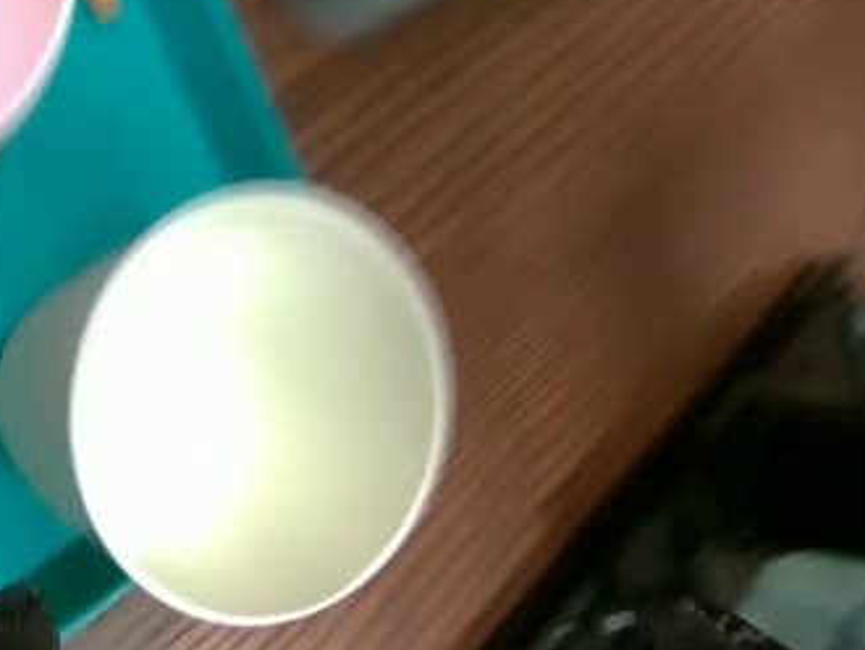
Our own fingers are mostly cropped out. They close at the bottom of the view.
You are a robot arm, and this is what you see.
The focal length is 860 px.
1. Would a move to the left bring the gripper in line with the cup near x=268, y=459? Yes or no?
yes
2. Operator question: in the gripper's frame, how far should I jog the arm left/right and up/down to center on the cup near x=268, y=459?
left by 0.8 inches / down by 1.6 inches
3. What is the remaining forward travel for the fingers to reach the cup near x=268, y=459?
roughly 3.6 inches
